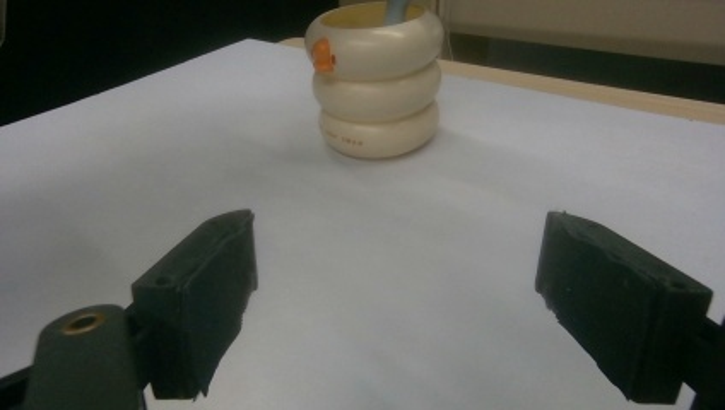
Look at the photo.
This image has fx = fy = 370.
How far away from the viewer does the cream ribbed holder located at [380, 81] sit?
A) 26.1 centimetres
B) 40.9 centimetres
A) 26.1 centimetres
Find the depth of the point at [144, 260].
A) 46.9 centimetres
B) 23.5 centimetres
B) 23.5 centimetres
what is distance between the cream ribbed holder located at [380, 81] and the point at [604, 176]
A) 17.5 centimetres
B) 8.2 centimetres
C) 37.3 centimetres
D) 3.9 centimetres
A) 17.5 centimetres
